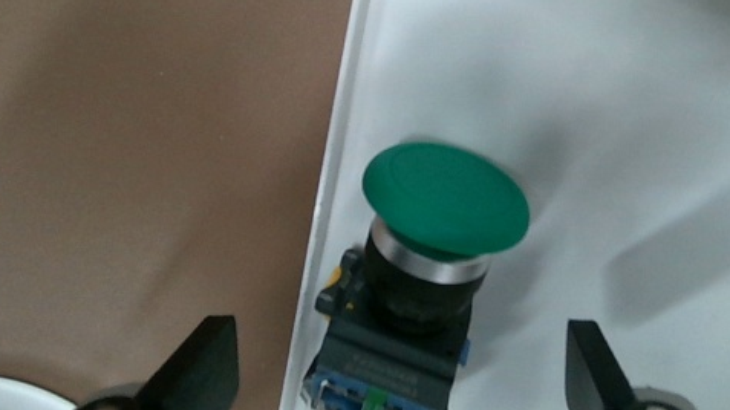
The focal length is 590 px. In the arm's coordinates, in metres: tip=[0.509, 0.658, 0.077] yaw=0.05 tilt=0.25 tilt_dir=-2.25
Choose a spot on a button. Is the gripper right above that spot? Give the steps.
Button: at (432, 257)
Spot straight below the gripper: (407, 335)
Offset right in the picture: about 0.007 m
Offset up in the picture: about 0.023 m
Picture right, in the arm's axes = (cos(yaw), sin(yaw)) = (cos(0.05), sin(0.05)) = (0.999, 0.050)
Picture up, in the arm's axes = (-sin(yaw), cos(yaw)) = (-0.050, 0.999)
Move = offset right * picture right + offset up * picture up = 0.007 * (0.999, 0.050) + 0.023 * (-0.050, 0.999) = (0.006, 0.023) m
New position = tip + move = (0.509, 0.658) + (0.006, 0.023) = (0.515, 0.681) m
Distance to move = sqrt(0.006^2 + 0.023^2) = 0.024 m
Lined up (within 0.02 m)? 0.024 >= 0.02, so no
